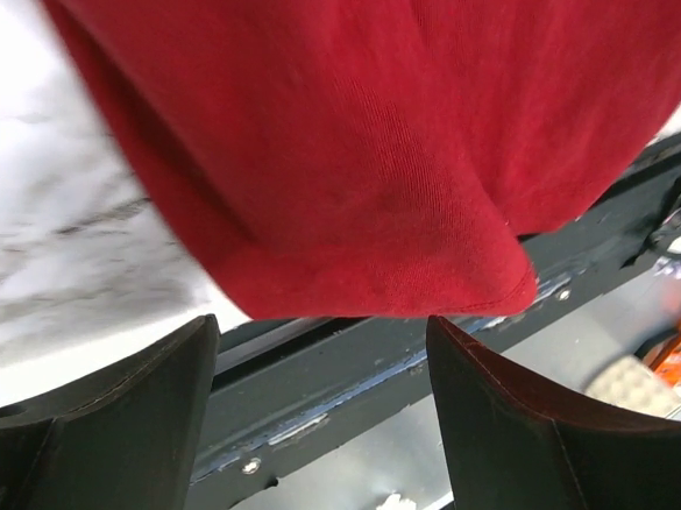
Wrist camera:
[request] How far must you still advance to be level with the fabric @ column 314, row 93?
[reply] Around 1.3 cm to go.
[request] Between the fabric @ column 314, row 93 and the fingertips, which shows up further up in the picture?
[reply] In the picture, the fabric @ column 314, row 93 appears further up.
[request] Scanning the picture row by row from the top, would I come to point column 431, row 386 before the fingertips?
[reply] No.
